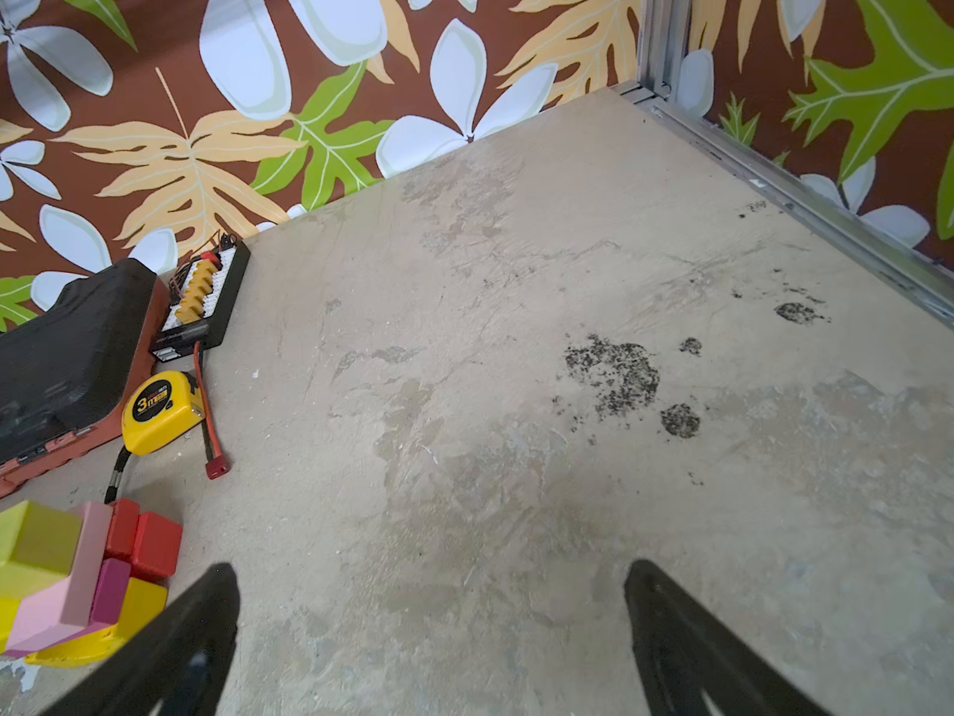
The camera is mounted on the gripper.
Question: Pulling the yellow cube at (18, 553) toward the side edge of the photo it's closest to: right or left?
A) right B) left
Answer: B

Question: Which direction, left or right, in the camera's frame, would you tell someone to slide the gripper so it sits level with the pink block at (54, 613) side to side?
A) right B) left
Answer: B

